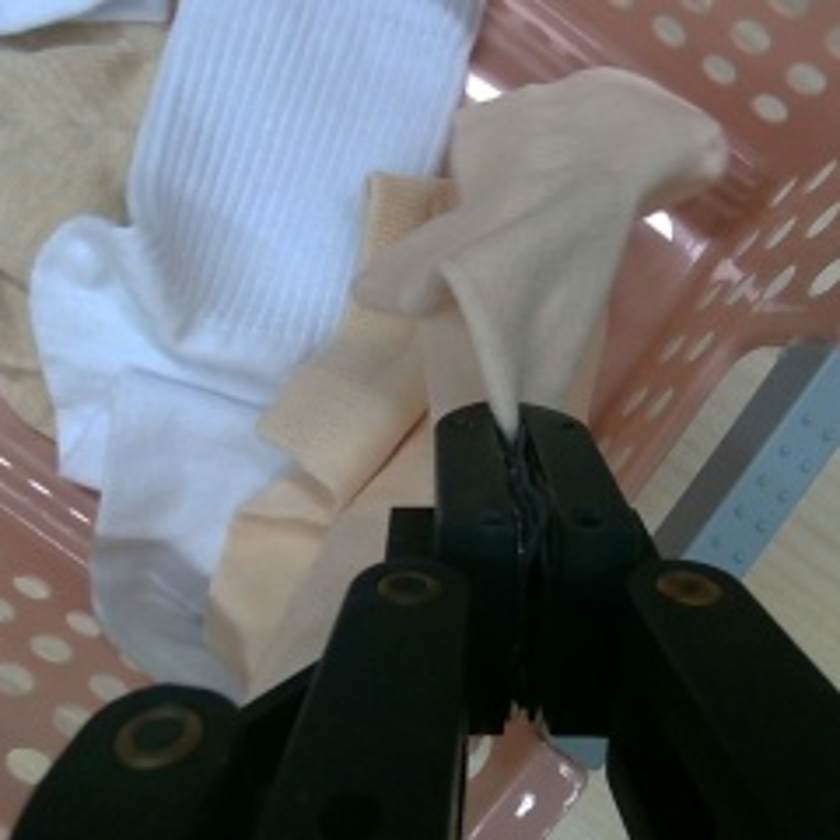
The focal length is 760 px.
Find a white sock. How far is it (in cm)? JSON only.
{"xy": [306, 89], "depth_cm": 18.1}
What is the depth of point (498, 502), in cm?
8.3
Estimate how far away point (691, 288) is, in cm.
19.7
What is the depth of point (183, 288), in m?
0.17
